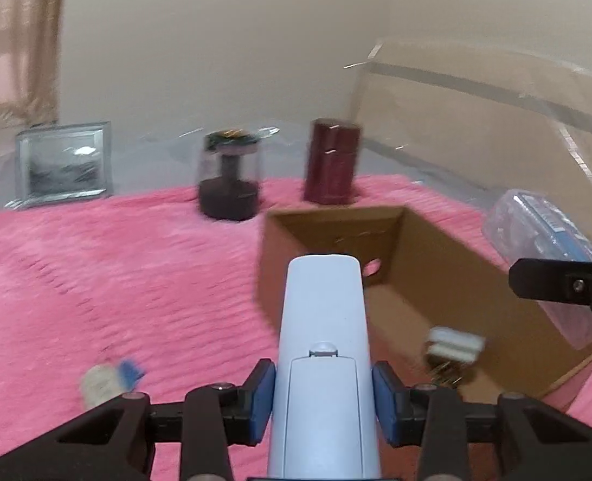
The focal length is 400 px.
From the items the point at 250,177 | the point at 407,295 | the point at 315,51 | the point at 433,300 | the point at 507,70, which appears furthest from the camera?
the point at 315,51

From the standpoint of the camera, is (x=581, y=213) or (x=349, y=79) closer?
(x=581, y=213)

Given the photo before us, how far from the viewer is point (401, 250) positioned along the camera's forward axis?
56.8cm

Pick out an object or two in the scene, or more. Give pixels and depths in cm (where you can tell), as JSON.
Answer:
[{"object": "blue clip", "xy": [132, 373], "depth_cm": 37.8}, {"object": "pale blue remote control", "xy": [323, 338], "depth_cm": 15.7}, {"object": "open cardboard box", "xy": [541, 306]}, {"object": "maroon cylinder", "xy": [331, 160], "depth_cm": 85.5}, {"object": "pink blanket", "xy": [64, 279], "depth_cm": 50.4}, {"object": "clear plastic sheet", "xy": [579, 144]}]

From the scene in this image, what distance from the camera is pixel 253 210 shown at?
30.98 inches

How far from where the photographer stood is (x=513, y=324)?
1.314 feet

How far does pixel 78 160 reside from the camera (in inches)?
31.35

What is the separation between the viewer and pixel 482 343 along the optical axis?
1.331 feet

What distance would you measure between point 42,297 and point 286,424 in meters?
0.49

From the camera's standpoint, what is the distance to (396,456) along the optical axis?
0.27 meters

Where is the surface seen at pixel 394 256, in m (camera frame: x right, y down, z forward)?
(0.145, 0.023, 0.581)

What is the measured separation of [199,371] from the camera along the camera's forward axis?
1.312 feet

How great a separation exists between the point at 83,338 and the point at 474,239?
0.75m

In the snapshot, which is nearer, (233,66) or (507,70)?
(507,70)

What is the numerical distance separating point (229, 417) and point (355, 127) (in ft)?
2.69

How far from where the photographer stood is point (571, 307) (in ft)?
0.46

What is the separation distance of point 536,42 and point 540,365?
1147 mm

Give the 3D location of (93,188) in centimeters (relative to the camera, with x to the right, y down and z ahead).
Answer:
(-44.7, -11.9, 81.1)
